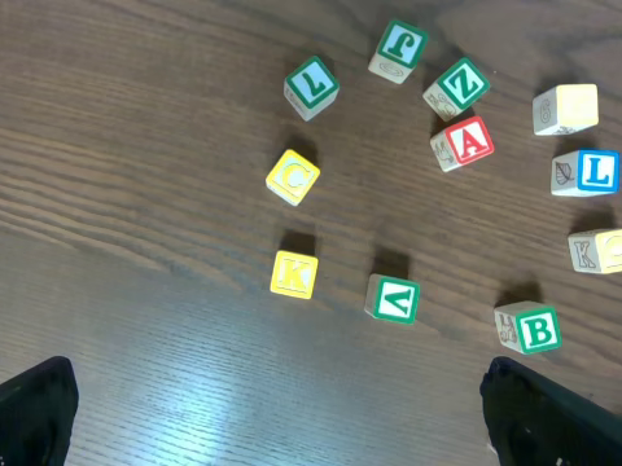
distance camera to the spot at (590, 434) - 2.6in.
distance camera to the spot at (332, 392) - 13.1in.
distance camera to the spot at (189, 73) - 13.0in.
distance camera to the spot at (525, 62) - 14.0in.
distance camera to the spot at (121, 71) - 12.8in.
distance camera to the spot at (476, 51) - 13.8in.
